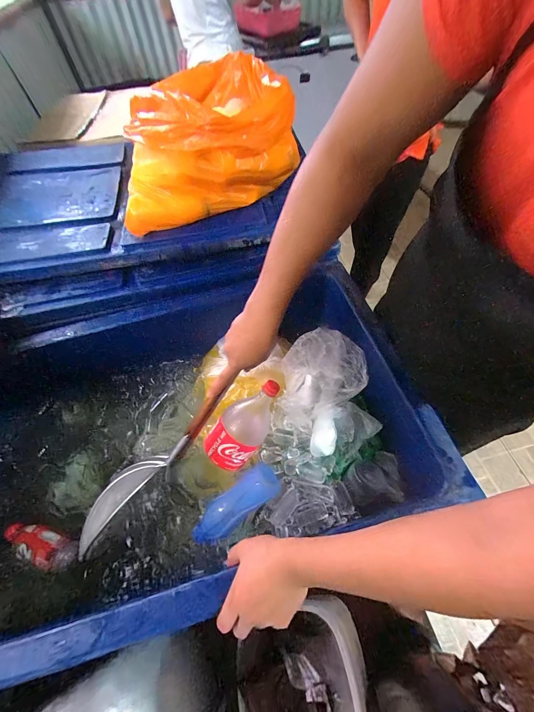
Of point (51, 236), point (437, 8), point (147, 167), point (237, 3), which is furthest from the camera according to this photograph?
point (237, 3)

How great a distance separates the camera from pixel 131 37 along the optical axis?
129.2 centimetres

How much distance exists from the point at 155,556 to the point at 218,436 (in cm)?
26.6

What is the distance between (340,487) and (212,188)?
2.212ft

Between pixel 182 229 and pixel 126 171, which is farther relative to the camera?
pixel 126 171

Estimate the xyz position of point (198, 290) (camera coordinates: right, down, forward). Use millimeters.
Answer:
(-166, -158, 685)

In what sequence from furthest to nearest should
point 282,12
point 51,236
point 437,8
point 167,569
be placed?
point 282,12 → point 51,236 → point 167,569 → point 437,8

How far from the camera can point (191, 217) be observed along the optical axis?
2.097ft

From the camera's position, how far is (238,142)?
53.6 cm

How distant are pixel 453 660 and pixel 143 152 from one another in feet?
3.414

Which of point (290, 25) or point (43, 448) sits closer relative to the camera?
point (43, 448)

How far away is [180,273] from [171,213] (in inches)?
5.05

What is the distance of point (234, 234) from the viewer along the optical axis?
65.5 cm

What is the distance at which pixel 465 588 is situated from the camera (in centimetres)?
20.8

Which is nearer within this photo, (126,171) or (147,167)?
(147,167)

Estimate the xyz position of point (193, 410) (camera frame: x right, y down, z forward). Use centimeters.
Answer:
(-18.1, 13.5, 69.7)

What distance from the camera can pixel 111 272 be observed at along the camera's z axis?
646mm

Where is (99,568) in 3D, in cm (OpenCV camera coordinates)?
(-32.8, 41.5, 55.0)

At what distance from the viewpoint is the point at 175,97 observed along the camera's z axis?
0.512m

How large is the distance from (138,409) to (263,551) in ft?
1.565

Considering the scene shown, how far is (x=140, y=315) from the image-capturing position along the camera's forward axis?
2.174ft

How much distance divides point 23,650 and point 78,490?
296mm

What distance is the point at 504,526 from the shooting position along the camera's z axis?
20.9 cm
